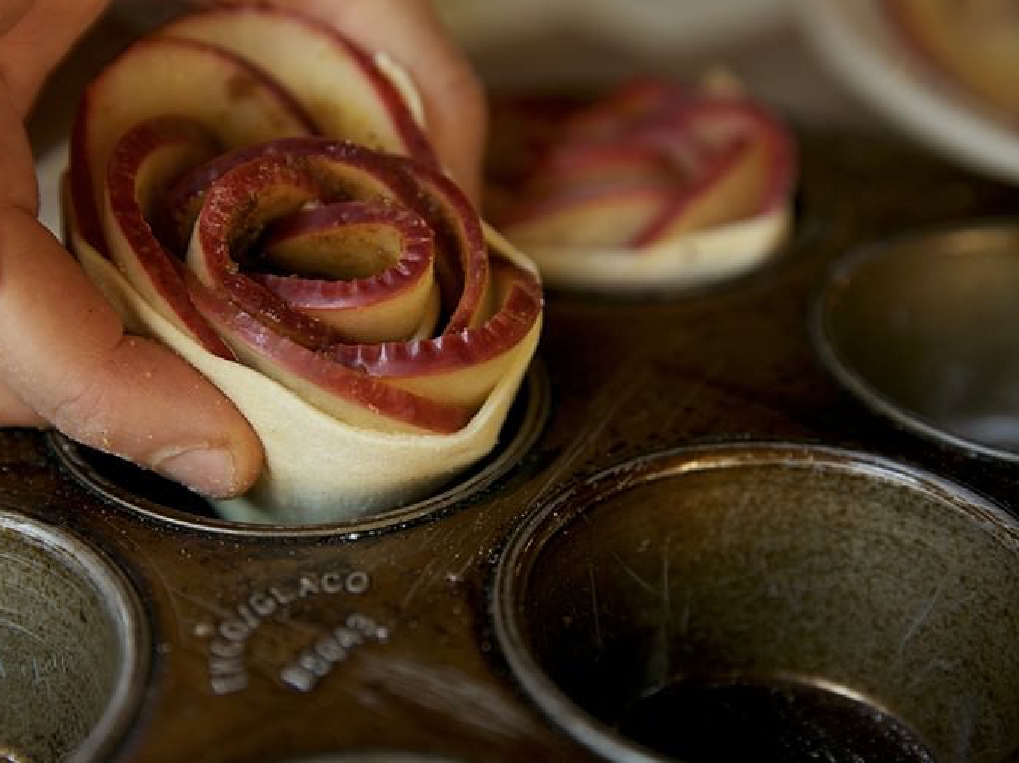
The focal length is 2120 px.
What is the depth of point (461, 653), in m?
0.262
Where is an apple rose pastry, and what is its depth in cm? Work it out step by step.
Pixel: (300, 255)
Edges: (137, 42), (462, 467)
Size in the image = √((462 − 137)² + (467 − 42)²) = 535 px
Actual size ≈ 7.2 cm
Distance from the camera = focal length × actual size / size in the image = 2120 × 7.2 / 535 = 28.5 cm
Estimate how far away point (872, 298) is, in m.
0.357
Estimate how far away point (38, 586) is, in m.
0.283
